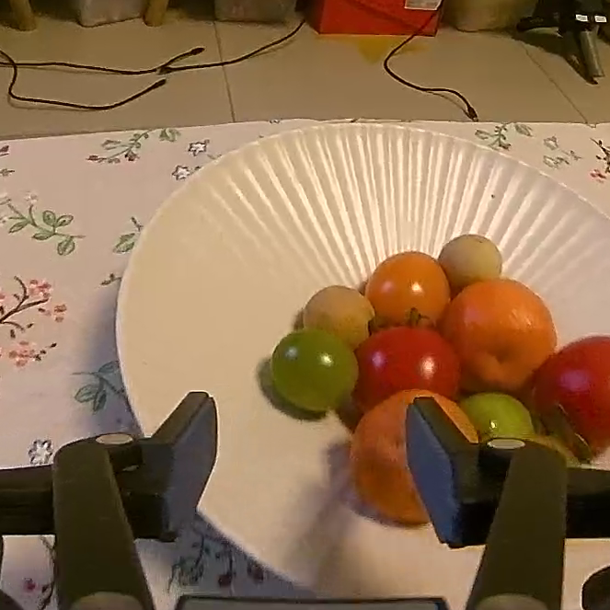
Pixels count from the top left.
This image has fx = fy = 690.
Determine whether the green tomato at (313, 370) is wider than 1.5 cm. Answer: yes
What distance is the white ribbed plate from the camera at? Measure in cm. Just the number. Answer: 26.3
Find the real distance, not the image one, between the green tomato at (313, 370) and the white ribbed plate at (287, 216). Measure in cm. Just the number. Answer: 7.6
